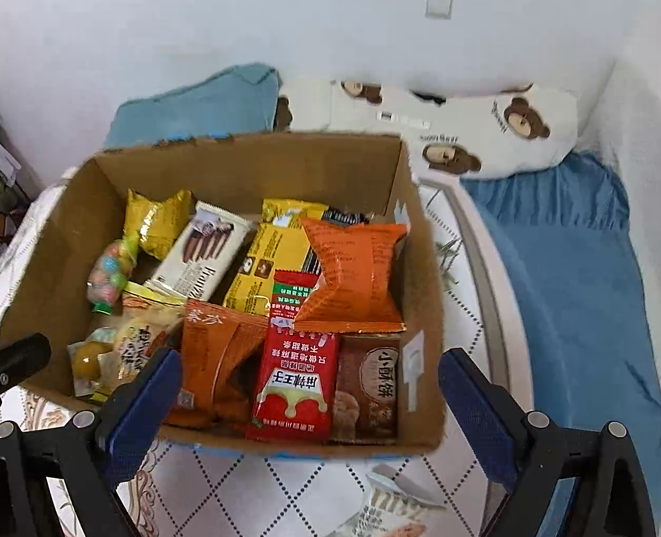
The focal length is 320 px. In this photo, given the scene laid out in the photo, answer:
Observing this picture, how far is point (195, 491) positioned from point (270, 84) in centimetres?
103.4

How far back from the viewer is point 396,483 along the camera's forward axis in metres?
0.215

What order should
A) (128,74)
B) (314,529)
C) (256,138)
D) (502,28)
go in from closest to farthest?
1. (314,529)
2. (256,138)
3. (502,28)
4. (128,74)

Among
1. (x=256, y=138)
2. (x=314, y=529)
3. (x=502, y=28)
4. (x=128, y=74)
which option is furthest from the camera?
(x=128, y=74)

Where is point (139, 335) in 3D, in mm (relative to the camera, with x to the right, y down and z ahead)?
(-155, 56, 228)

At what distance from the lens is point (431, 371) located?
0.581 feet

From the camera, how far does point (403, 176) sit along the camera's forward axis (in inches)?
10.34

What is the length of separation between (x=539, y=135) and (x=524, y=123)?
0.059 metres

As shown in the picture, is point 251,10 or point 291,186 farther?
point 251,10

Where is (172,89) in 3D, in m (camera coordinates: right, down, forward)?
(-0.568, -0.653, 0.953)

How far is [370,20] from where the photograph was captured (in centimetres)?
74.3

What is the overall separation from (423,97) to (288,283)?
90.4 centimetres

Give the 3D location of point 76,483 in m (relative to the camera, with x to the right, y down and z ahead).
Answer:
(-0.050, 0.045, 0.039)

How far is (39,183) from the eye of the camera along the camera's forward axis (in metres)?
1.333

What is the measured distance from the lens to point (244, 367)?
0.229m

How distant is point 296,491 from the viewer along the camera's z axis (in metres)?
0.212

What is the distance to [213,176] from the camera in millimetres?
296

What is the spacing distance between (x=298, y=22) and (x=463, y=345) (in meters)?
0.963

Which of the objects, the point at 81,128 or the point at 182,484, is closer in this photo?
the point at 182,484

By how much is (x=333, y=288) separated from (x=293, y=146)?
13.5cm

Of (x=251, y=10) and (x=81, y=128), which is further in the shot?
(x=81, y=128)

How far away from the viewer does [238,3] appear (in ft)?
2.289

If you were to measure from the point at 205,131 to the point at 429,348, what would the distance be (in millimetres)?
950
